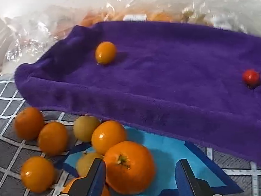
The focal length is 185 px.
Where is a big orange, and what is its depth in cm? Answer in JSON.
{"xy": [129, 167], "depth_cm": 12.4}
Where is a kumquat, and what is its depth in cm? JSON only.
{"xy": [106, 52], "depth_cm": 25.7}
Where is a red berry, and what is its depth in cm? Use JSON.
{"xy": [251, 76], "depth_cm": 19.0}
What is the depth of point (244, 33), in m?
0.247
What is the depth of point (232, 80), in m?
0.214
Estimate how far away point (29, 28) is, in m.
0.333
